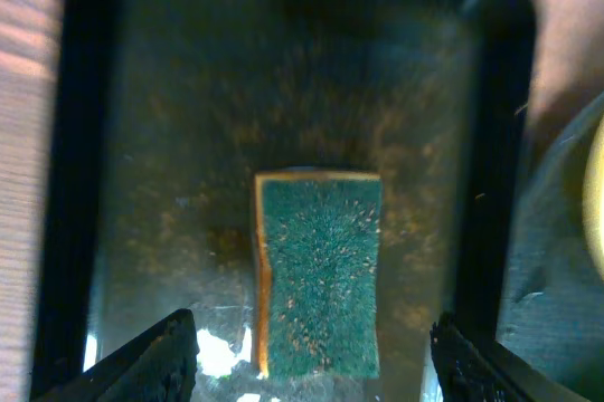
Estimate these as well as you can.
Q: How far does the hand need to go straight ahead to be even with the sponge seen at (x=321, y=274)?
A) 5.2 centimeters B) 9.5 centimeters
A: A) 5.2 centimeters
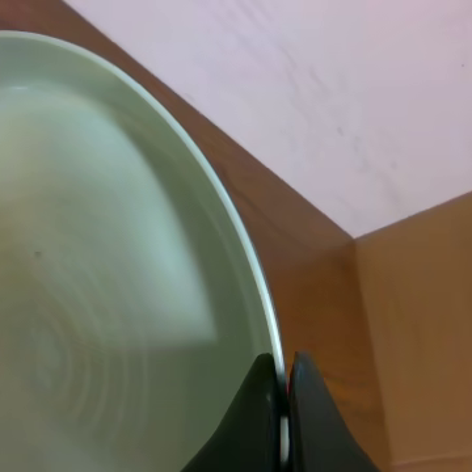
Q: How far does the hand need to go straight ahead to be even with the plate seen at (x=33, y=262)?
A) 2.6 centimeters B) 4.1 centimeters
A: B) 4.1 centimeters
